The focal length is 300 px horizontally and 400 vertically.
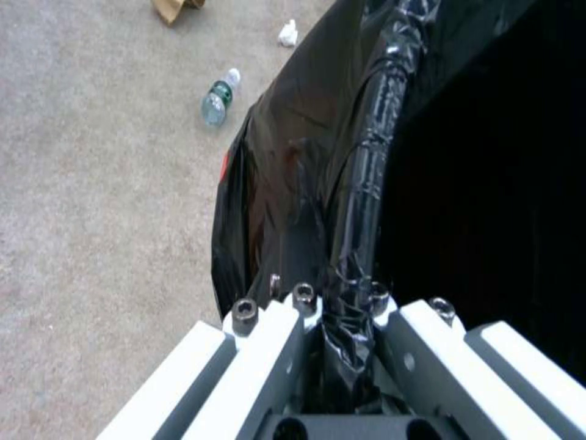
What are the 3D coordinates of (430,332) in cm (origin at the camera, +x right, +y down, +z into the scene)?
(3.4, 2.1, 7.4)

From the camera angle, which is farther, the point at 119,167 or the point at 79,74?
the point at 79,74

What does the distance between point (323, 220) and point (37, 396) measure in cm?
51.7

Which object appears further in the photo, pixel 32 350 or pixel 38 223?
pixel 38 223

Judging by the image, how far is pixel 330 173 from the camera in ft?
0.35

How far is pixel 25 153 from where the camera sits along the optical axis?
0.57m

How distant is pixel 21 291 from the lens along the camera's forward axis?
46.6 cm

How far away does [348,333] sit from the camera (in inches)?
3.18

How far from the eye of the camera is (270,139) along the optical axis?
0.14 metres

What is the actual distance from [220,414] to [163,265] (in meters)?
0.54

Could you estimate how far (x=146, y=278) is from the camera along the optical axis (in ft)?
1.75

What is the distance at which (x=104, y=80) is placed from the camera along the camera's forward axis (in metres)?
0.71

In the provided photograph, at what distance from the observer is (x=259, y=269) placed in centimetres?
13.9

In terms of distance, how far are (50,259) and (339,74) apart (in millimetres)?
583

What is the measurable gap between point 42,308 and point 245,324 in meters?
0.54

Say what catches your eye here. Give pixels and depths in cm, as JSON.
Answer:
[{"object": "black bag", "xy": [306, 184], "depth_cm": 11.8}]

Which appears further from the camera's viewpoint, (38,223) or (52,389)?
(38,223)

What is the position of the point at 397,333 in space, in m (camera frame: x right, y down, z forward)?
(0.030, 0.024, 0.084)
